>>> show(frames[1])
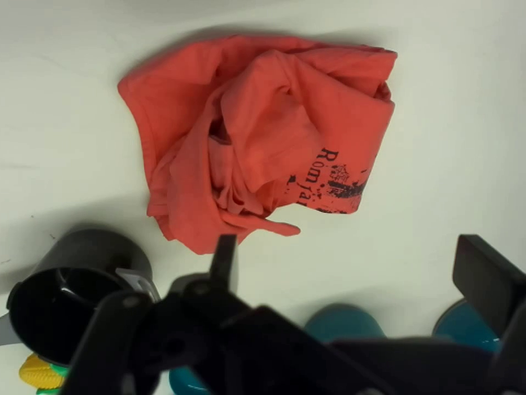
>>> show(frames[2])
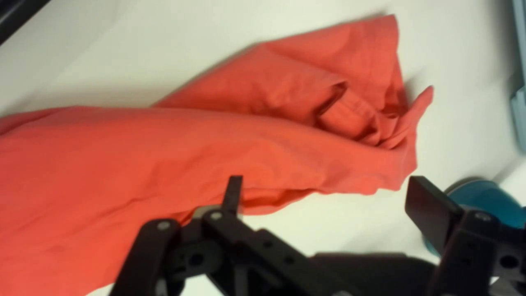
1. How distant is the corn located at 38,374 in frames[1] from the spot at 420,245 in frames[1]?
My estimate is 0.443m.
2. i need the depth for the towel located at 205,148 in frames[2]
0.238m from the camera.
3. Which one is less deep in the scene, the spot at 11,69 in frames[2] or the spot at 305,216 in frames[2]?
The spot at 11,69 in frames[2].
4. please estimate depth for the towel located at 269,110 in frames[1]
That's 0.330m.
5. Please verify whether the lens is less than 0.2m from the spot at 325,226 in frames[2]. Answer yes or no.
no
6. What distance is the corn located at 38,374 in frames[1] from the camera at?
The camera is 0.418m from the corn located at 38,374 in frames[1].
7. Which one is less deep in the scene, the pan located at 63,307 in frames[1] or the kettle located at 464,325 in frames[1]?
The pan is closer to the camera.
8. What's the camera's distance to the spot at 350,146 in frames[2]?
It's about 0.263m away.
